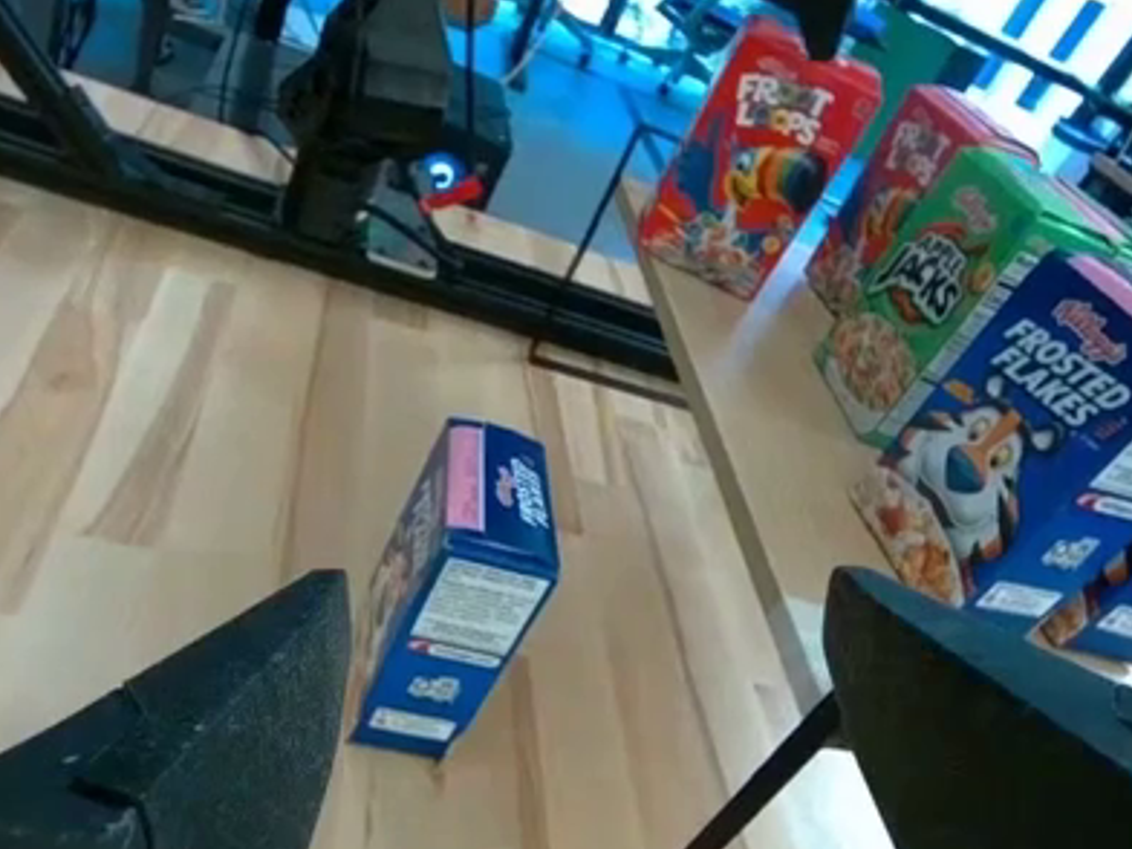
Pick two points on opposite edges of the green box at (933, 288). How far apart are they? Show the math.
Real size ≈ 12.5 cm
Endpoints: (826, 376), (1054, 191)
Apparent size = √((1054 - 826)² + (376 - 191)²) = 294 px
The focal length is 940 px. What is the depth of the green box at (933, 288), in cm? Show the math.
Depth = focal length × real size / apparent size = 940 × 12.5 / 294 = 40.0 cm
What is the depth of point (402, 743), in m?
0.38
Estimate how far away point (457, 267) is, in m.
0.69
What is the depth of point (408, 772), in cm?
37.9
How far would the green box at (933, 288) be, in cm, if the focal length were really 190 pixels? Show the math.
Depth = focal length × real size / apparent size = 190 × 12.5 / 294 = 8.1 cm
